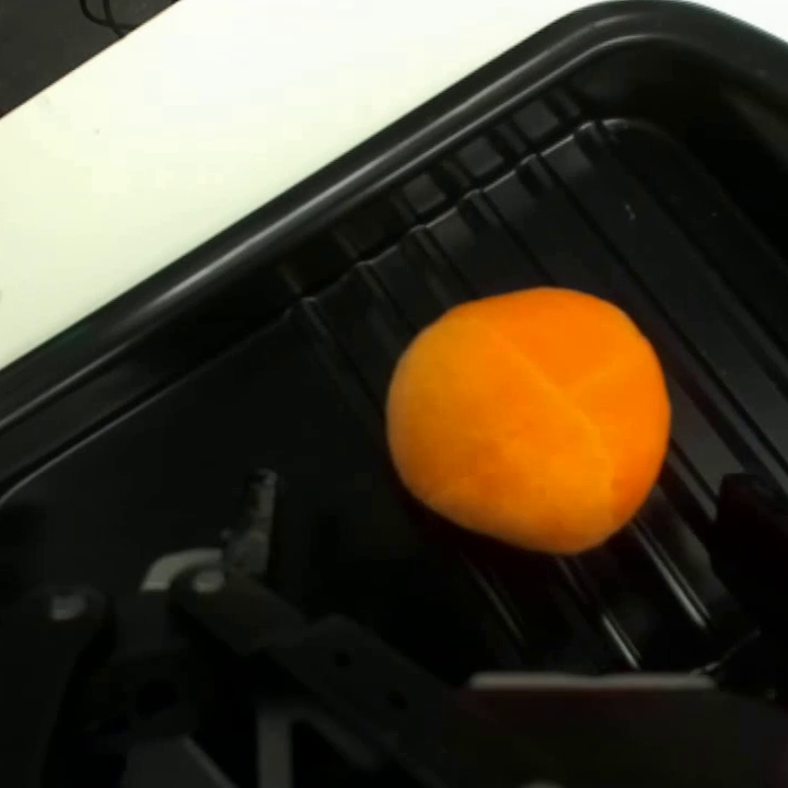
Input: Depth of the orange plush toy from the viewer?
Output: It's 0.15m away.
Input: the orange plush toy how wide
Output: Around 0.06m, I'd say.
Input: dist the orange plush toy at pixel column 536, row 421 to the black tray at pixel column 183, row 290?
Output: 0.08m or so.
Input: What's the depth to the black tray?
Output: It's roughly 0.18m from the lens.
